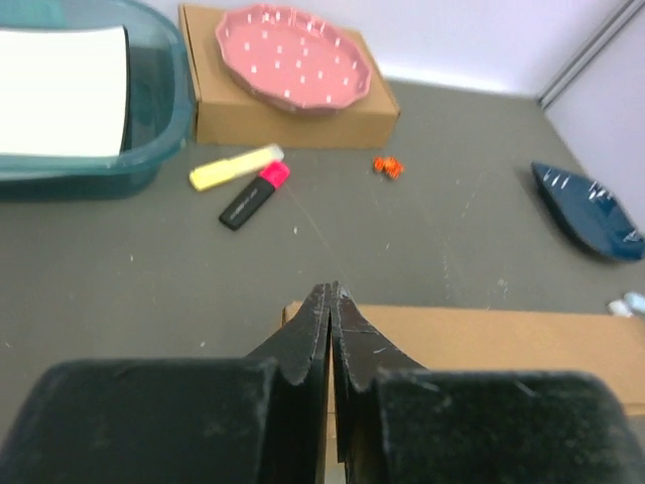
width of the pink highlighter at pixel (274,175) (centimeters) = 3
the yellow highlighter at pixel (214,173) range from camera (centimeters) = 43
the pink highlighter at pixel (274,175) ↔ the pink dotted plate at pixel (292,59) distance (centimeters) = 16
